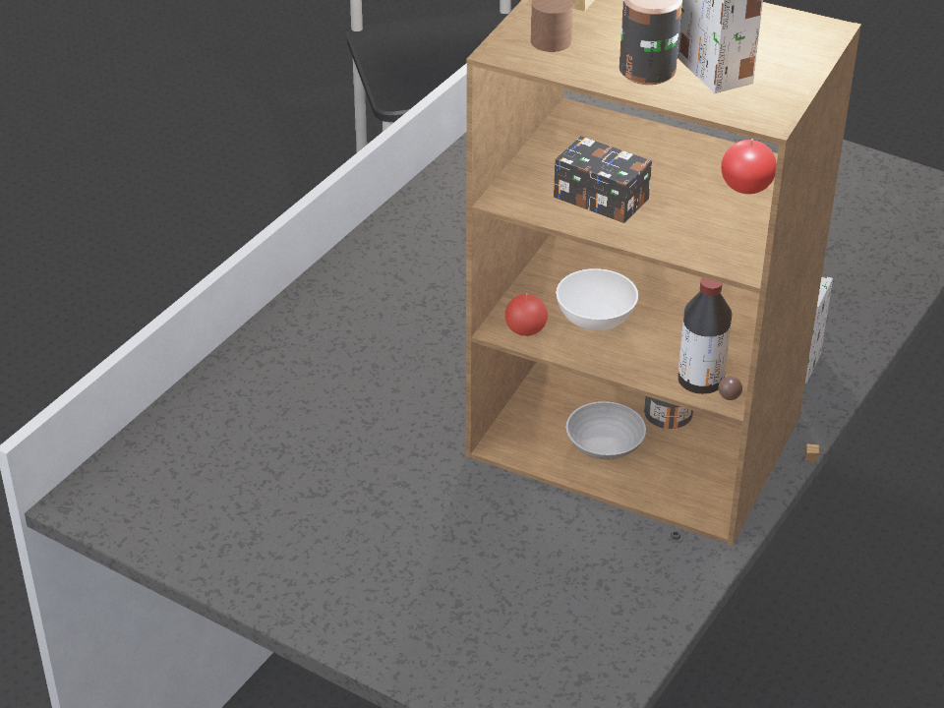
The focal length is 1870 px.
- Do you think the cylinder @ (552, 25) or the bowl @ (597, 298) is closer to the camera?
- The cylinder.
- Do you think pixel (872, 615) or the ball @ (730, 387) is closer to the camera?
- The ball @ (730, 387).
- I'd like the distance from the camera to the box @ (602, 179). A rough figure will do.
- 2.5 metres.
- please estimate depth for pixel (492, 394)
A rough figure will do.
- 2.9 metres.
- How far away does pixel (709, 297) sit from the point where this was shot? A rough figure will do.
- 2.6 metres.
